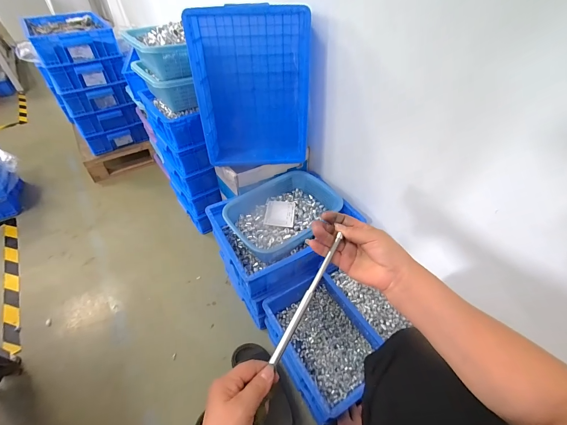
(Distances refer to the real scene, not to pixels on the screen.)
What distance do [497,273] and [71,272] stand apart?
135.1 centimetres

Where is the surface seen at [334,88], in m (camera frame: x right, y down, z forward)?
(0.139, -0.342, 0.748)

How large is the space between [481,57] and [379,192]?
36.4cm

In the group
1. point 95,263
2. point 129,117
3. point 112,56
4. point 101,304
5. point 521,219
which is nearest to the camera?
point 521,219

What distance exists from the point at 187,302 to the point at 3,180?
969 millimetres

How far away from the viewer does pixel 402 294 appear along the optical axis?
0.36 m

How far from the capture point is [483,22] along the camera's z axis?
1.557 ft

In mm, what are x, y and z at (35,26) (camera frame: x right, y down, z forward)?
(-1075, -808, 1181)

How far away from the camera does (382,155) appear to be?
717 millimetres

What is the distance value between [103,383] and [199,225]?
0.59 meters

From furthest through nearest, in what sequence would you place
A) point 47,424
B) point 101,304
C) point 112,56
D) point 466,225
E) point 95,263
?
point 112,56
point 95,263
point 101,304
point 47,424
point 466,225

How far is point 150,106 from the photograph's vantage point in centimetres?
93.9

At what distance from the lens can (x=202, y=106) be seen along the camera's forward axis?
76.6 centimetres

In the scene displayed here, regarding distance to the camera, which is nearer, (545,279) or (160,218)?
(545,279)

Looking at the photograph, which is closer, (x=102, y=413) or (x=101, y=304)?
(x=102, y=413)

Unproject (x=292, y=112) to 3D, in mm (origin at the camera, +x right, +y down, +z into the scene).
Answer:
(29, -321, 872)

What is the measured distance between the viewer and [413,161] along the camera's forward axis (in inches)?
26.03

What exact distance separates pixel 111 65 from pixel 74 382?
122.3 cm

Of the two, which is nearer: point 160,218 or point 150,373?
point 150,373

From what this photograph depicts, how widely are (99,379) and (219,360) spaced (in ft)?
1.11

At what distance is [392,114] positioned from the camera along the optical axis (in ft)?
2.15

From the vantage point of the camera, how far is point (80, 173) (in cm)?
139.2

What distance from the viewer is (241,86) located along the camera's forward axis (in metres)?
0.83
